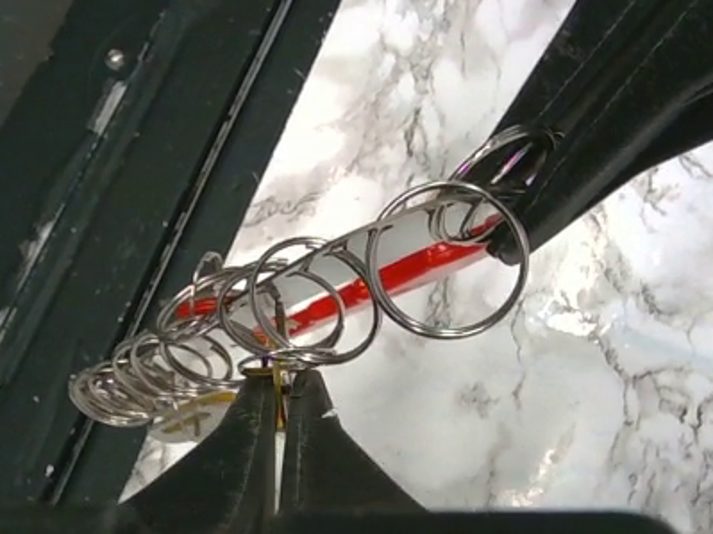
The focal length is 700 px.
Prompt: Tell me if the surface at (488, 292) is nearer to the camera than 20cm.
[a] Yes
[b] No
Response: b

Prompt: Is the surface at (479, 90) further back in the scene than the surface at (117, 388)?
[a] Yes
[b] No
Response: a

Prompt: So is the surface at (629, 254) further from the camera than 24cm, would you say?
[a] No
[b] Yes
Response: b

